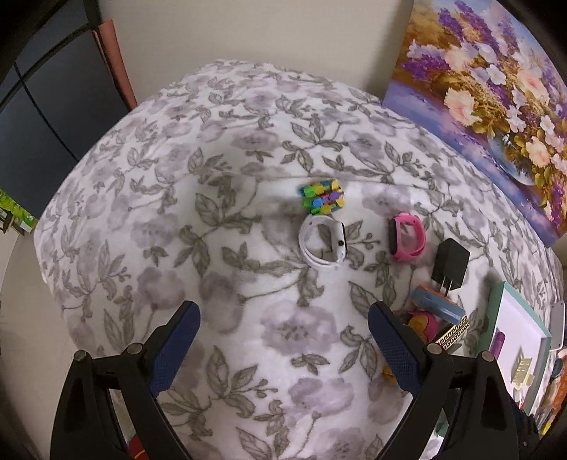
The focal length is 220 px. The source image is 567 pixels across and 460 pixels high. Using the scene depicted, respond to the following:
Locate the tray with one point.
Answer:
(496, 301)

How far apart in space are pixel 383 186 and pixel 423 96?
0.261m

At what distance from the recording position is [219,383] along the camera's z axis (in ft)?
0.590

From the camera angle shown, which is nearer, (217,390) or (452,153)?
(217,390)

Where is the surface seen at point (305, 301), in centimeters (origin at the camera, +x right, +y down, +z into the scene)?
(2.3, 5.9, 21.4)

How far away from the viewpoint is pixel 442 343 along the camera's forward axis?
17.7 cm

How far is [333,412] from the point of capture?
16.7 cm

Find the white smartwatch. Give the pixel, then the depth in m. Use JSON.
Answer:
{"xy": [323, 244], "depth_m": 0.238}

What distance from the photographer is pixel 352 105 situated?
0.348 meters

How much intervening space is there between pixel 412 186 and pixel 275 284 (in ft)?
0.792

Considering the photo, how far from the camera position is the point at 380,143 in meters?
0.306

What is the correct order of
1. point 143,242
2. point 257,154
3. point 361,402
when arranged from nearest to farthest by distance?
point 361,402 → point 143,242 → point 257,154

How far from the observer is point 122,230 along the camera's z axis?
24.3 centimetres

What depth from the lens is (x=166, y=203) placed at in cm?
25.8

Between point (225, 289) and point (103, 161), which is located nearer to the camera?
point (225, 289)

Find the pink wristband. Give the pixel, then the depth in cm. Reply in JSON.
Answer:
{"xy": [406, 236], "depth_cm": 24.2}

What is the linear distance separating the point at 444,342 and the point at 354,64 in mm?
553

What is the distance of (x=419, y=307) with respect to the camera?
0.188m

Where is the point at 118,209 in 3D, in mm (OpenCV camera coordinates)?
(-246, -51, 257)

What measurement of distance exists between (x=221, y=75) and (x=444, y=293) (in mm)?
628

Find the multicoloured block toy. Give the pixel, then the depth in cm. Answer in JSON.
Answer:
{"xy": [321, 196], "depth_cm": 22.5}
